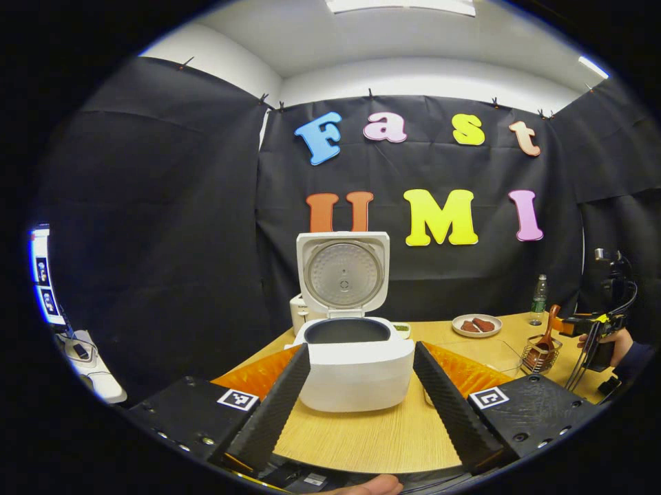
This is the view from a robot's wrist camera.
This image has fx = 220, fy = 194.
Is pixel (351,169) less than 30 inches from the camera?
no

does the white rice cooker @ (357,368) exceed 20 inches in distance from the camera
no

Which object has the greater depth, pixel (303,96) or pixel (512,122)?
pixel (303,96)

Tell me the distance between the white rice cooker @ (357,368) and pixel (512,122). Report lengths in inches. A rough figure will do.
about 55 inches

